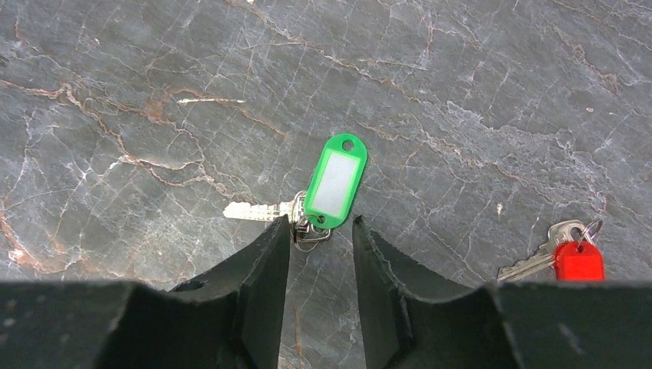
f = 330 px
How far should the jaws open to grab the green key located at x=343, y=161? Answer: 22 mm
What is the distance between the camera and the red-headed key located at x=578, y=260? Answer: 160 mm
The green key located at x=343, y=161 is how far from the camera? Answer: 163 mm
